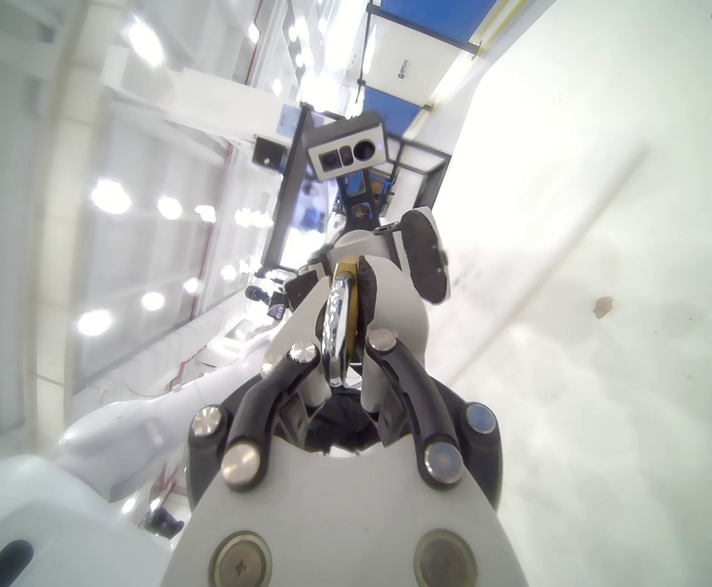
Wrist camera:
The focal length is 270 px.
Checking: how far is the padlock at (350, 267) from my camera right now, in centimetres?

approximately 11.6 centimetres

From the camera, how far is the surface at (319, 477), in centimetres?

approximately 5.8 centimetres

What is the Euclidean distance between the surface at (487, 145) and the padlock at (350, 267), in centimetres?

approximately 38.4 centimetres

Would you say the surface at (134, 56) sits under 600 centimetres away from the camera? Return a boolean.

true

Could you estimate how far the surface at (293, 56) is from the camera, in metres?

approximately 4.607 metres

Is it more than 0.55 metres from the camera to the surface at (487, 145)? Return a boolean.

false

